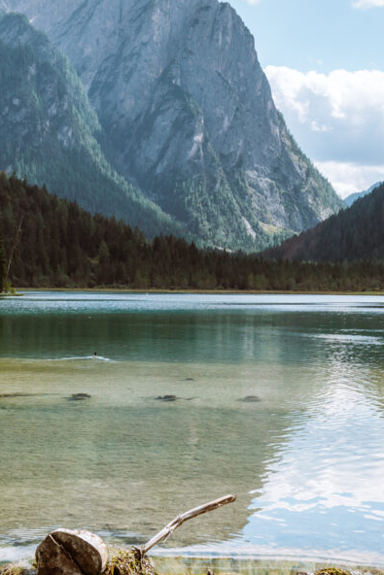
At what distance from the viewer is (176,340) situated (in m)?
49.7

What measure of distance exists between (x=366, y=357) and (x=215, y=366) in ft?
29.7

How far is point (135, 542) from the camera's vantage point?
999 cm

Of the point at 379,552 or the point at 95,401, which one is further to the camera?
the point at 95,401

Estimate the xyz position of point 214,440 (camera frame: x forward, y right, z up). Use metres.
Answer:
(17.66, 0.53, -3.59)

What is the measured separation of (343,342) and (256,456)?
34.3 meters

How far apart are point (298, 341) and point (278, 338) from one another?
2899mm

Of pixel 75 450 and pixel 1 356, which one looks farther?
pixel 1 356

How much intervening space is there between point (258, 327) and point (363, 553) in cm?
5505

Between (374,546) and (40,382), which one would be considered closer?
(374,546)

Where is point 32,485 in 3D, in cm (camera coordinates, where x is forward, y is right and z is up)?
(1320, -283, -351)

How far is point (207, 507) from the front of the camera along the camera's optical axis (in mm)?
8799

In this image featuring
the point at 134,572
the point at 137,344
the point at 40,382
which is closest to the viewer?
the point at 134,572

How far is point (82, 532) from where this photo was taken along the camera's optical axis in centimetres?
785

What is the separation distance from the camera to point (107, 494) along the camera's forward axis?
12570 millimetres

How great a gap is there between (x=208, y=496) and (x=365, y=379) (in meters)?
18.7

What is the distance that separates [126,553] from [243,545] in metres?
2.27

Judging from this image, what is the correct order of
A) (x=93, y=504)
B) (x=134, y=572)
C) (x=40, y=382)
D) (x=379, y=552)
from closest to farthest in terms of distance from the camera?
1. (x=134, y=572)
2. (x=379, y=552)
3. (x=93, y=504)
4. (x=40, y=382)

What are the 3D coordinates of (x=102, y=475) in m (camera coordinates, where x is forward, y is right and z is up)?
(13.99, -1.68, -3.52)

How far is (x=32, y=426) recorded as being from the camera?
62.6 ft

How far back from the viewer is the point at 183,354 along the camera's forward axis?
40226mm

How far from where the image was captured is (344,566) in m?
9.07

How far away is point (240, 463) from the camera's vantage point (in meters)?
15.4
